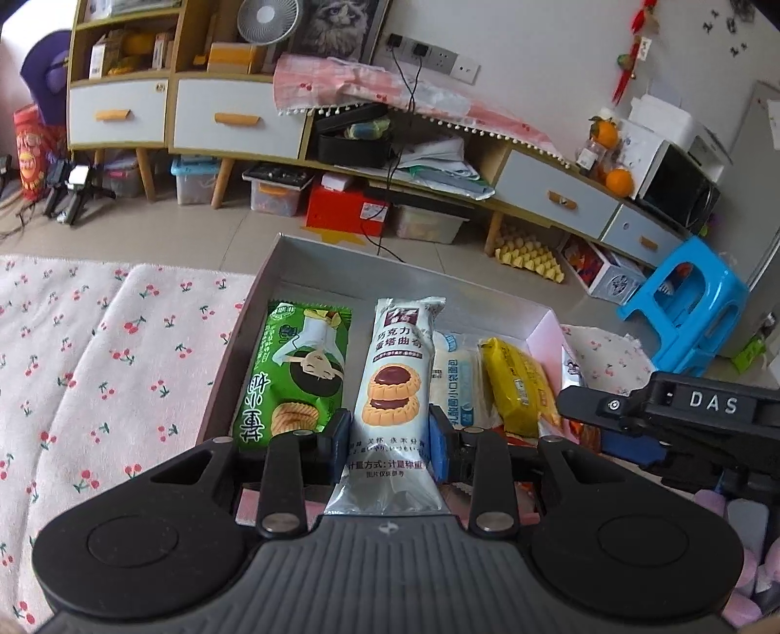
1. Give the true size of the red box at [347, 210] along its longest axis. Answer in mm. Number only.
216
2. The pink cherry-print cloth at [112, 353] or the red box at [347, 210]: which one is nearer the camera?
pink cherry-print cloth
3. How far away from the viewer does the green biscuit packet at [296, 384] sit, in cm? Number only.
17
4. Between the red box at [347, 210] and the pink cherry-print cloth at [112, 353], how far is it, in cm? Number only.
85
